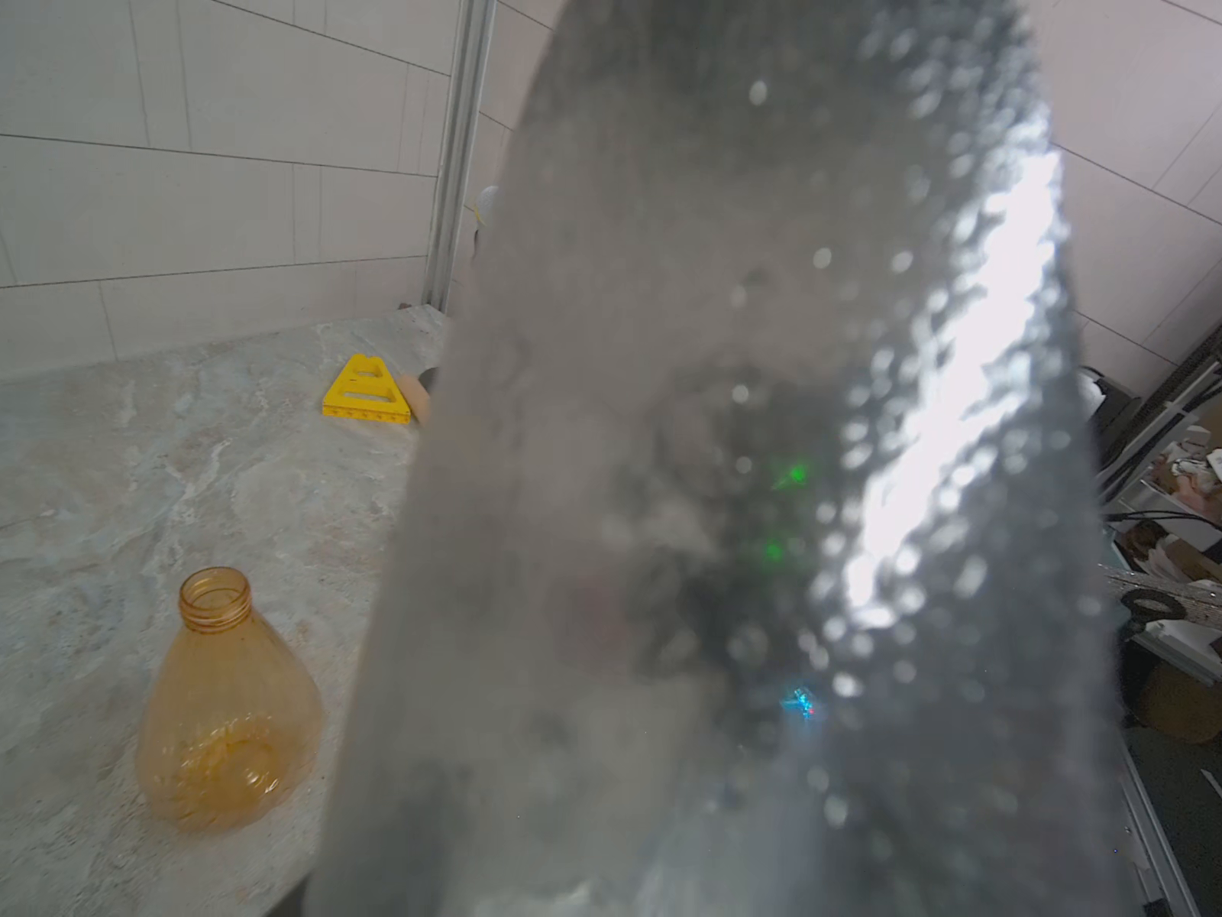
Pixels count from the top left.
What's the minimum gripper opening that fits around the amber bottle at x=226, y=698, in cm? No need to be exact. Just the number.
11
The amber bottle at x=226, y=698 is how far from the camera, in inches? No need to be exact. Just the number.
12
